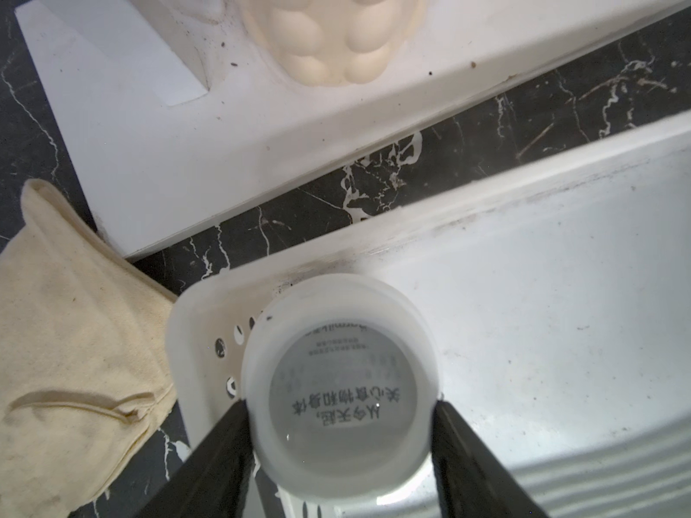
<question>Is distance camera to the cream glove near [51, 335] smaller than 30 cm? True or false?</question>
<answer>True</answer>
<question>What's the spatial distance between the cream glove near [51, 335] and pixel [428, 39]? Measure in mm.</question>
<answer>It's about 255 mm.</answer>
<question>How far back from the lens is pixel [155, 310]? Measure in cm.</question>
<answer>16.0 cm from the camera.</answer>
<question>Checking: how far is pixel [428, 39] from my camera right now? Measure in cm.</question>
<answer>Close to 14.5 cm.</answer>
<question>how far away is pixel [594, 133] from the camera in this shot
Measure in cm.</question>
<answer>Maybe 16.1 cm.</answer>
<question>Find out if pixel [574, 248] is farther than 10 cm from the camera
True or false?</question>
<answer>True</answer>
